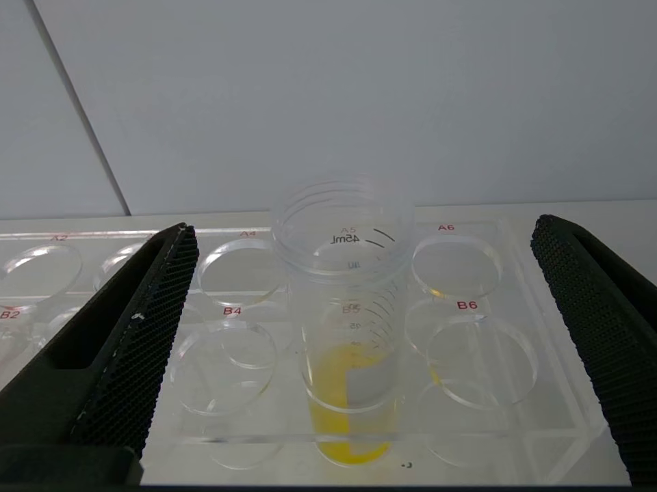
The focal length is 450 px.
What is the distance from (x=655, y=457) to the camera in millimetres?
75

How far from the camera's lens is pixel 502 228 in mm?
268

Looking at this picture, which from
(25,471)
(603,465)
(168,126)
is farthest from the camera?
(168,126)

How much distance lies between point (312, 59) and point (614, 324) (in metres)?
0.186

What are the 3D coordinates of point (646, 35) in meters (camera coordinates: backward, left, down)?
(-0.216, -0.155, -0.103)

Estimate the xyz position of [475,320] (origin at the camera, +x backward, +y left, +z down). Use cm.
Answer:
(-21.7, -7.2, 3.6)

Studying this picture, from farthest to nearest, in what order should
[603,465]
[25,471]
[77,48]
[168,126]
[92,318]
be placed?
[168,126]
[77,48]
[603,465]
[92,318]
[25,471]

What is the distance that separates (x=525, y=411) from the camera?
7.21 inches

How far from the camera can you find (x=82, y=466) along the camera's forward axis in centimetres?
5.9

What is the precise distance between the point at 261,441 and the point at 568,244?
12.9cm

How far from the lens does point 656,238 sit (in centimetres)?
25.7

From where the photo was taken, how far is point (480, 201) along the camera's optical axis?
0.936 ft

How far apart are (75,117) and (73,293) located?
9.7 cm

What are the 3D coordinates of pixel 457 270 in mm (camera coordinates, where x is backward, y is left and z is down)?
(-244, -71, 13)

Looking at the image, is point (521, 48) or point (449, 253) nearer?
point (521, 48)

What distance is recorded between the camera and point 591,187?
27.9 centimetres

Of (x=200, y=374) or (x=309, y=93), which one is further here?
(x=309, y=93)

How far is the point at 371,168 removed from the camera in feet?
0.880

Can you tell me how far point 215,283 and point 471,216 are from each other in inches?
6.28

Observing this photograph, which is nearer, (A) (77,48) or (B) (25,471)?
(B) (25,471)

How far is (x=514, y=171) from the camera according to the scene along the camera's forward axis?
0.270m

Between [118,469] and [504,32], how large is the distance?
0.767ft

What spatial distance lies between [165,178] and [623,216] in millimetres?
282
